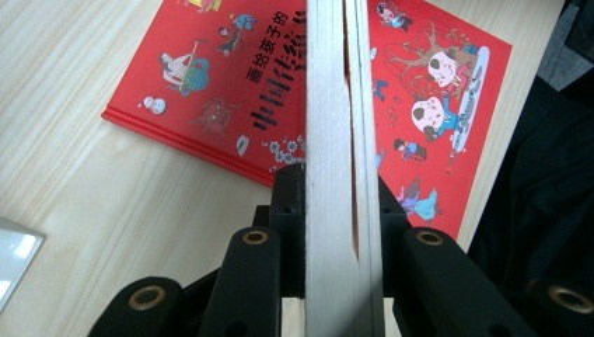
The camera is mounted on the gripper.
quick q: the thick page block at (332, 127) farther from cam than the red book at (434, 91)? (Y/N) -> N.
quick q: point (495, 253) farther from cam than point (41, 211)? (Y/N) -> Y.
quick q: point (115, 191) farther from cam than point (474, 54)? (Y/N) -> N.
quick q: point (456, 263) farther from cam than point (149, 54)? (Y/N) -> N.
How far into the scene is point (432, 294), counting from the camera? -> 5.6 cm.
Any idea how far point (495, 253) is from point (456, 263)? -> 28.5 cm.
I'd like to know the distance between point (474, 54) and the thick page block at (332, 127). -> 21.3 cm.
